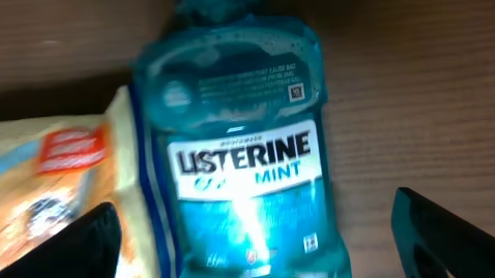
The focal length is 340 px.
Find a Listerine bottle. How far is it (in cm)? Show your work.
Location: (231, 89)
Edges: (146, 119), (325, 95)
Apparent size = sqrt((325 - 146)**2 + (119 - 95)**2) = 181 px
Actual size ~ 6.8 cm
Distance = focal length * actual size / apparent size = 340 * 6.8 / 181 = 12.8 cm
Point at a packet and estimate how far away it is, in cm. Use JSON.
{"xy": [15, 176], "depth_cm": 11.6}
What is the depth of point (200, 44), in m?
0.117
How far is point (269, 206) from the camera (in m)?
0.129
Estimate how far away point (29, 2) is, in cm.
14.8
